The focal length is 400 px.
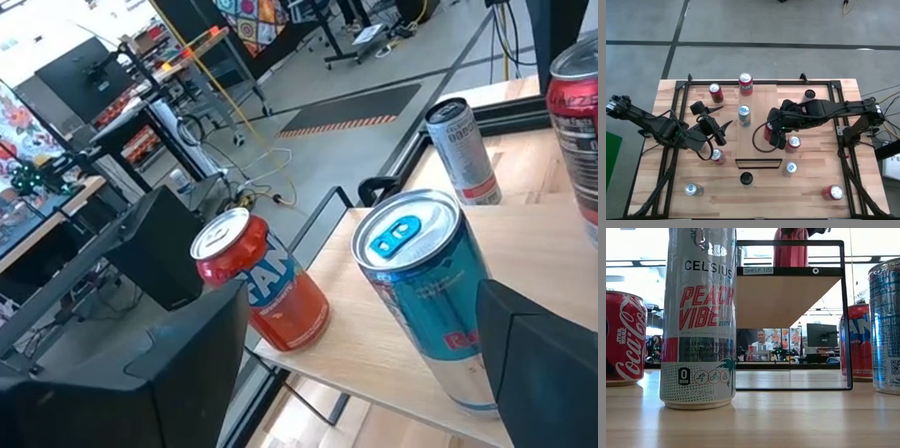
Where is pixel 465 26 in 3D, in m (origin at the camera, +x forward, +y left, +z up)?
(3.393, -1.432, 1.698)

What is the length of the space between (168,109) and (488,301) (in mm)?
3598

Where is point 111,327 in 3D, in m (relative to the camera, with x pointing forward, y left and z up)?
(2.807, 1.278, -0.712)

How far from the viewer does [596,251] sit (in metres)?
0.257

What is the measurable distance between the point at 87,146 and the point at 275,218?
162.8 centimetres

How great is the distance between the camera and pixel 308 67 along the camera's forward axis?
5006 mm

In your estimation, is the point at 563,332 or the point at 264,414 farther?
the point at 264,414

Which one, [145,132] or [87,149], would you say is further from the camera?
[145,132]

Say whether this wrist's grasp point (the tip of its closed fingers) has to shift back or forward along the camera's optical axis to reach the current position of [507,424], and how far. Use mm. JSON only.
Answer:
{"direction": "back", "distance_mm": 26}

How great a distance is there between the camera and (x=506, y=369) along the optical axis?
3.22 inches

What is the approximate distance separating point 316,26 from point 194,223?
391.3cm

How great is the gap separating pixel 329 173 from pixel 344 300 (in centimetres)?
247.0

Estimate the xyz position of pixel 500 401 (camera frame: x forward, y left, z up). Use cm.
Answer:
(8.4, -4.4, -3.8)

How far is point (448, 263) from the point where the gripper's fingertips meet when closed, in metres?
0.071

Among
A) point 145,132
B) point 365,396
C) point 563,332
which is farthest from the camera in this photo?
point 145,132

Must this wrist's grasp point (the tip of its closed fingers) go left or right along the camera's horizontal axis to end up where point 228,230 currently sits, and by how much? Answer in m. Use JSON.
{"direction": "left", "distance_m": 0.068}

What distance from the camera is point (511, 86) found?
74.6 cm

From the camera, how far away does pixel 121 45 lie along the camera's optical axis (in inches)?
118.76

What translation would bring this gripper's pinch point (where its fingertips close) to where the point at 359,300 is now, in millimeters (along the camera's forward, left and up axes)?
(236, -37, -46)

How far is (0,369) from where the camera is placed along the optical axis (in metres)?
2.405

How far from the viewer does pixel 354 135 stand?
3007 mm

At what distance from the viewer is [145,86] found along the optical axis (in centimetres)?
329.4

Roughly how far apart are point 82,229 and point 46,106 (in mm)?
1682

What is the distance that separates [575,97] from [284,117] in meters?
4.116

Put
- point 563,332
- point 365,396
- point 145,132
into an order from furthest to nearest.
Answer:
point 145,132 → point 365,396 → point 563,332

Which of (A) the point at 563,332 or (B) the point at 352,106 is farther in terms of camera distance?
(B) the point at 352,106

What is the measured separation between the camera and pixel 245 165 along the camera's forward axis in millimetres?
3769
